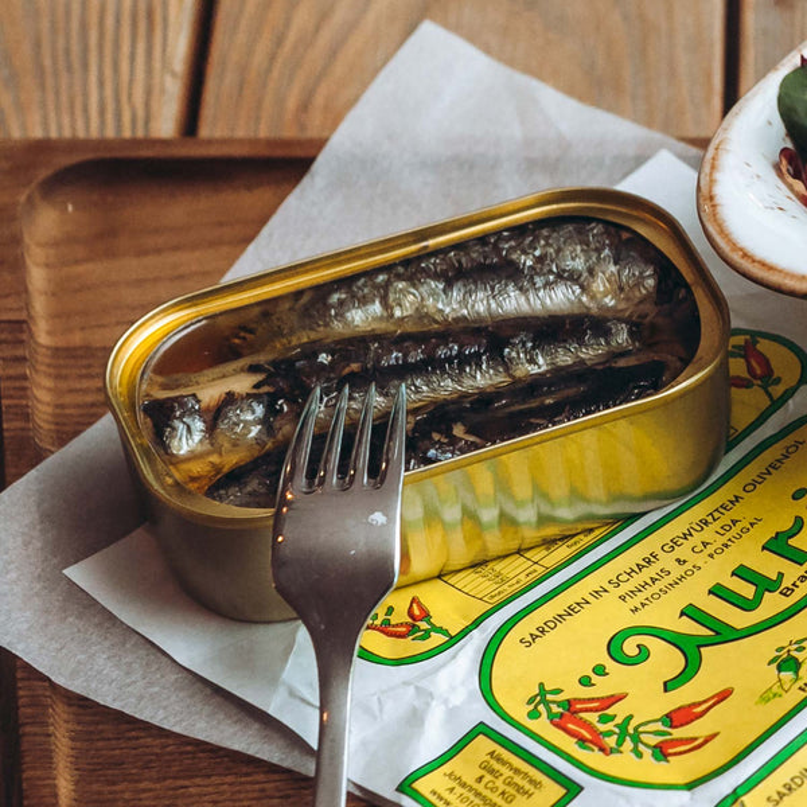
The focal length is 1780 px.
**In this picture, how far from the camera is the gold metal tin located at (462, 484), in m? Tell me briefly.**
0.289 meters from the camera.

**depth check: the tin rim located at (374, 257) vs the silver fork located at (336, 562), which is farther
Tell me briefly.**
the tin rim

**Does the spot at (396, 382) fall at a range of less than 0.6 meters from the camera? Return a boolean.**
true

**How far does the open sardine tin located at (483, 366) lie from the point of view of this shot, in m? Tell me briefly.**
Roughly 0.306 meters.

**Compute the depth of the spot at (624, 546) in camera coordinates. Report lengths in m. Tell me briefly.**
0.303 meters.

